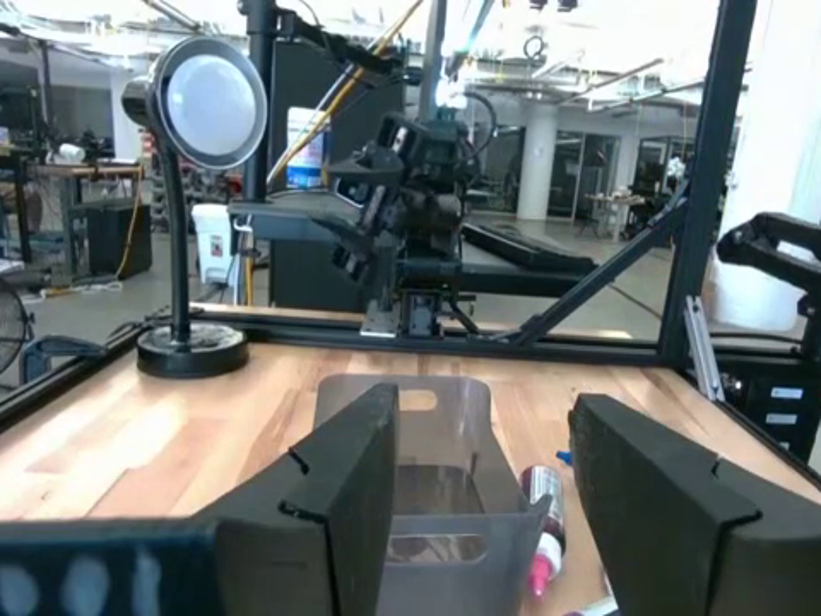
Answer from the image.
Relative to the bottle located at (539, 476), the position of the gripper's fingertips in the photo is higher.
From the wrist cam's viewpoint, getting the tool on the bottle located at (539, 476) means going down.
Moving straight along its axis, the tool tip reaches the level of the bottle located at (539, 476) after 19cm.
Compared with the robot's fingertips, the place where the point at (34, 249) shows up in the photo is higher.
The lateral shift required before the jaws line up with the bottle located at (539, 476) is 5cm right.
